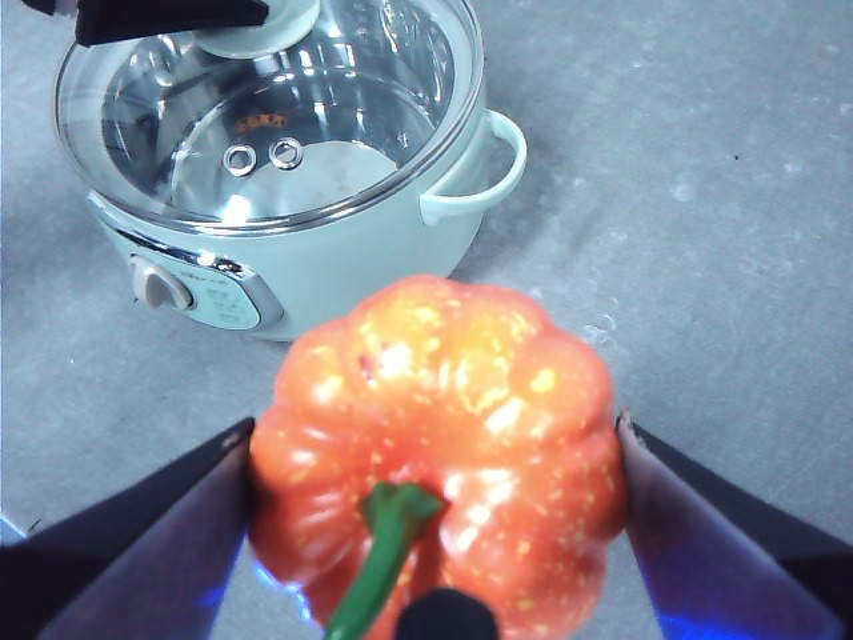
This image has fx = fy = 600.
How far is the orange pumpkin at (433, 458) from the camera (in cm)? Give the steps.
Actual span ≈ 6.5 cm
Edge pixels: (251, 458), (619, 458)
Apparent span = 619 − 251 = 368 px
Depth = focal length × actual span / apparent span = 600 × 6.5 / 368 = 10.6 cm
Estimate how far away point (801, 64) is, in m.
0.514
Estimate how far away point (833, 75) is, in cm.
50.7
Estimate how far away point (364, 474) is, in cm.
10.2
